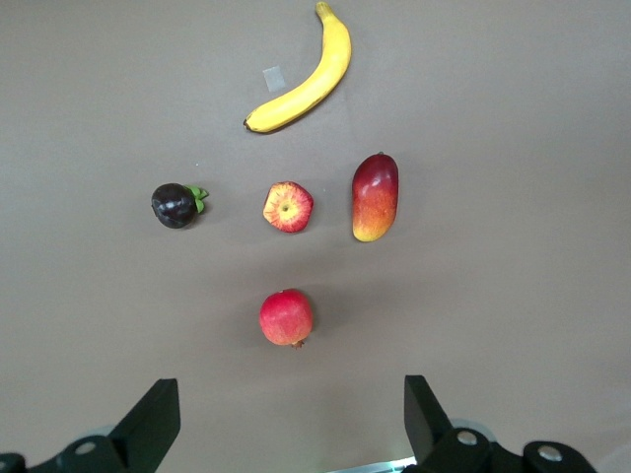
1. How far does the banana seen at 319,87 lie from the point of view of this shot?
Roughly 50.1 centimeters.
2. distance from camera to the point at 242,450?
Roughly 64.4 centimeters.
3. Please tell me whether the point at 85,33 or the point at 530,455 is farther from the camera.
The point at 85,33 lies farther out.
4. What is the direct line distance between the banana seen at 319,87 and the apple seen at 287,207?
I get 16.4 centimeters.
